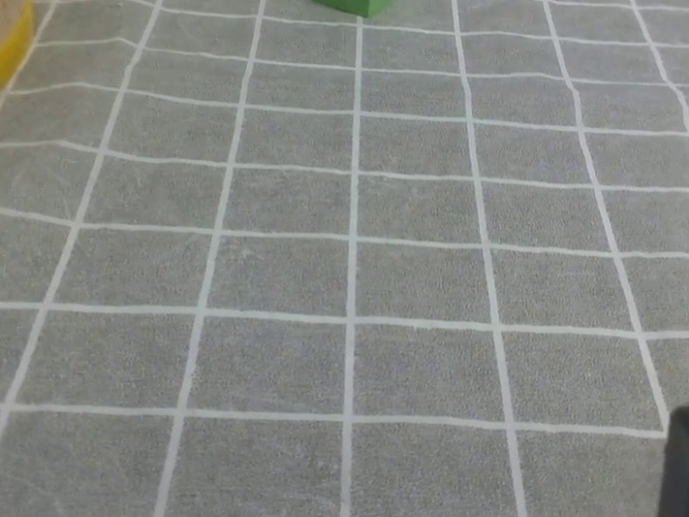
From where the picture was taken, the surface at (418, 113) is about 375 mm away.
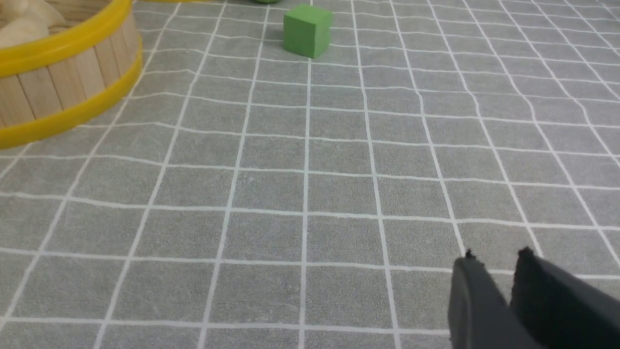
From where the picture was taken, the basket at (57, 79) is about 311 mm away.
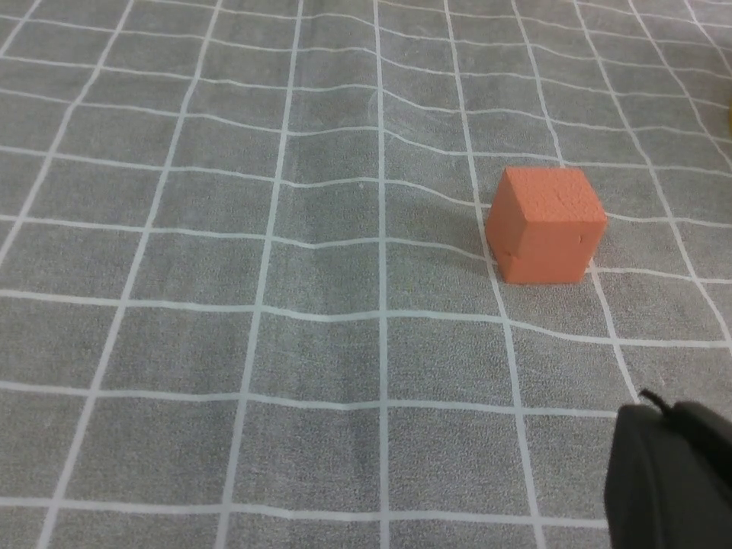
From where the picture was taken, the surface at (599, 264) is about 300 mm away.
